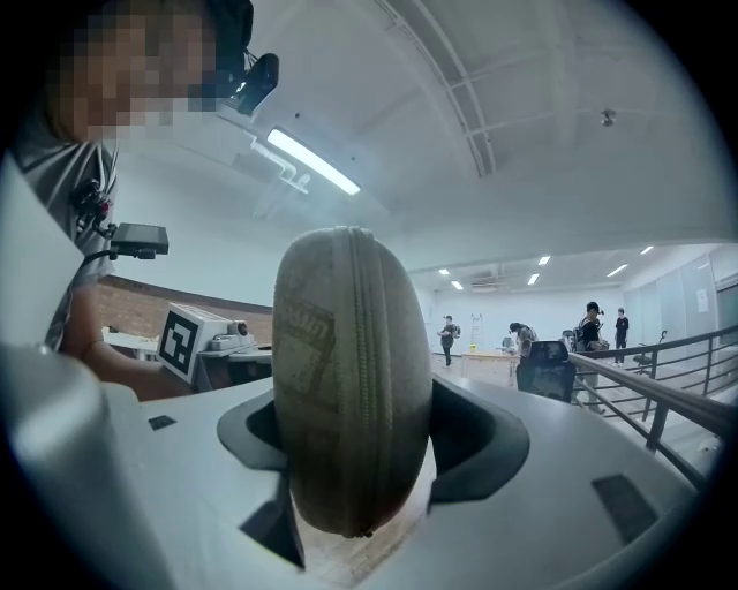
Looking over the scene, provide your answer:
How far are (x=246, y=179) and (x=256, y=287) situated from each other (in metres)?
1.79

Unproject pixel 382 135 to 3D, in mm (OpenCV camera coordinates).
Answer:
(151, -2023, 1768)

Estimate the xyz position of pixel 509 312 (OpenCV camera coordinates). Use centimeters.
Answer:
(527.8, 74.6, 557.8)

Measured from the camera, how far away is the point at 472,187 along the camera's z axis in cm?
223.5

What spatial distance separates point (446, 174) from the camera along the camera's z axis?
2303 millimetres

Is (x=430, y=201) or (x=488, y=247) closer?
(x=488, y=247)

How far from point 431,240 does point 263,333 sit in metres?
3.22

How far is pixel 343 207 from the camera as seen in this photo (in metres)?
3.09

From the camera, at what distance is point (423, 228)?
2744 millimetres

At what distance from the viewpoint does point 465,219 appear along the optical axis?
7.570ft

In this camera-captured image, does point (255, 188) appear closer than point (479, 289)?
Yes

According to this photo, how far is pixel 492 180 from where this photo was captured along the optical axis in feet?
6.64

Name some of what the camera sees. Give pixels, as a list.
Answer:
- case [345,370]

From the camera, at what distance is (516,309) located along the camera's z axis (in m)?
5.44

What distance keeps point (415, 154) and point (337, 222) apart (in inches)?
80.16

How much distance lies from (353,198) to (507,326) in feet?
22.40

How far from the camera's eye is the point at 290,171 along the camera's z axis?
1.63 meters

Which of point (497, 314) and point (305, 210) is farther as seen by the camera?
point (497, 314)
